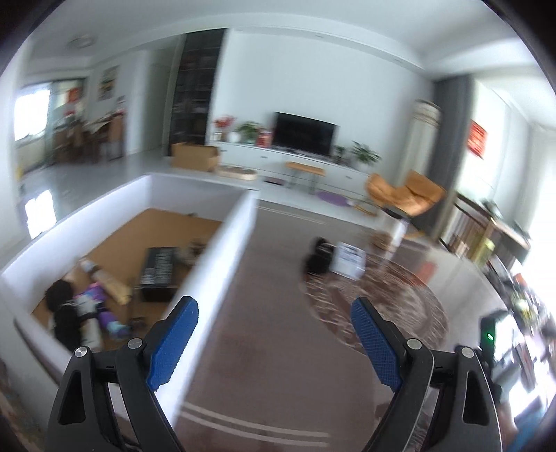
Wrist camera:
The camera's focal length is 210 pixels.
**Estimate the camera's range to the cork-brown floor at x=134, y=236. Give it in centimeters. No need to be exact. Just the number.**
41

**Can you see whether the glossy dark brown table at x=264, y=376 or the white packet at x=348, y=261 is farther from the camera?**
white packet

**Find the distance between the tan tube at x=111, y=282 and the camera. Give it in centimeters. No need to be exact. Just the number.**
27

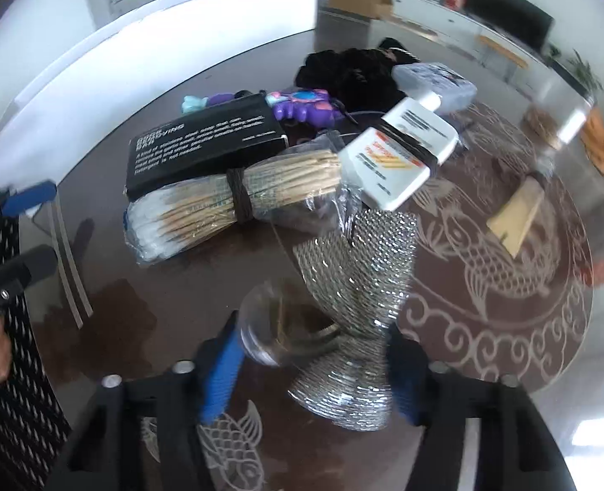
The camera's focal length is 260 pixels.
**Estimate the camera's range to the white bottle at x=401, y=155. Give it in centimeters. No need to be exact. Just the number.**
15

**Can you see whether the silver sparkly bow at x=355, y=280 or the black box at x=204, y=146 is farther from the camera?**
black box

**Find the distance between point x=448, y=351 and the camera. Give it in centimeters. No need to be exact. Just the number.**
12

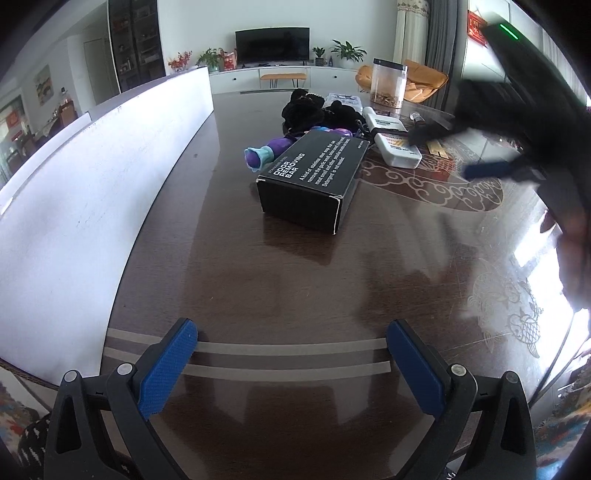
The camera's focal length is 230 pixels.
**Estimate the camera's range to the black box at x=314, y=177. Give it in centimeters. No need to be exact. Just the number.**
14

**Can you see whether the gold tube at x=437, y=147 or the dark round table at x=288, y=280 is farther from the camera?**
gold tube

**Find the distance between the purple toy at x=269, y=151 and the camera. Give it in centimeters. No need to be exact. Just the number.**
18

